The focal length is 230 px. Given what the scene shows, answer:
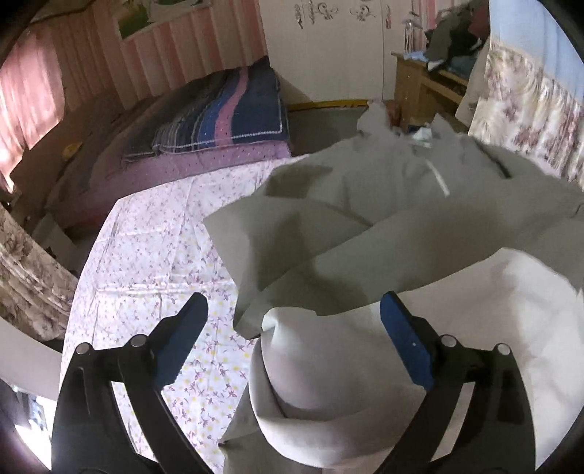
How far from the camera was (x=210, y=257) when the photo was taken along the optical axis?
8.45 inches

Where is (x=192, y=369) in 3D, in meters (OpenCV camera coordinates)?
(-0.081, 0.111, 0.146)

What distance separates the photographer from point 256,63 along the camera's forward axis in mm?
2060

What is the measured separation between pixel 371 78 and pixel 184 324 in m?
2.667

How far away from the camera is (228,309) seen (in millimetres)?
179

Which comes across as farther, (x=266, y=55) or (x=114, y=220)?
(x=266, y=55)

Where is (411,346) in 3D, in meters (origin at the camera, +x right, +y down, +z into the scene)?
(0.046, 0.044, 0.071)

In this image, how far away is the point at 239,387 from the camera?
13.7 cm

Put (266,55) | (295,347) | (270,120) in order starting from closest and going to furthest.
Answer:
(295,347) → (270,120) → (266,55)

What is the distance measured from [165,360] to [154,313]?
15.4 cm

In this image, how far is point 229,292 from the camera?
188mm

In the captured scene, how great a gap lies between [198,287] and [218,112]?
1.126 meters

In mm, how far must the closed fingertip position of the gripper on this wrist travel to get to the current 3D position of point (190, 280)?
121

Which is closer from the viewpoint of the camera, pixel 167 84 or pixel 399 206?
pixel 399 206

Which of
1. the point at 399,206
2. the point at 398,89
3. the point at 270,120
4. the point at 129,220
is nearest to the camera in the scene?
the point at 399,206

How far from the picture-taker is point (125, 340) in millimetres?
162

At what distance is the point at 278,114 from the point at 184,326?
1096mm

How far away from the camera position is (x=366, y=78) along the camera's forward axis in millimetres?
1918

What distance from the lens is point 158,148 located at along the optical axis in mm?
947

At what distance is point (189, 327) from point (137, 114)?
96.21 inches

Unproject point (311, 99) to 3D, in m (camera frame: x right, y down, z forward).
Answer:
(0.210, -1.447, 2.112)

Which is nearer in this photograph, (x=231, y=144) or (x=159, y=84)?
(x=231, y=144)

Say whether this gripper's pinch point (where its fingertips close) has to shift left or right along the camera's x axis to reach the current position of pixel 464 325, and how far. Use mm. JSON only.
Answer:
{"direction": "right", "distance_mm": 125}

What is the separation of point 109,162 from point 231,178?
4.410 feet

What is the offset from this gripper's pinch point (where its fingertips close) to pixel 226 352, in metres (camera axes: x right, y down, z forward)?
(-0.052, 0.059, 0.025)

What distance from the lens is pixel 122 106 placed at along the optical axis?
213.5 cm

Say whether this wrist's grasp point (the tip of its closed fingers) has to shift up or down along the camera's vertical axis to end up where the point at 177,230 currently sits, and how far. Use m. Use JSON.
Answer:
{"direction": "up", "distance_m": 0.038}
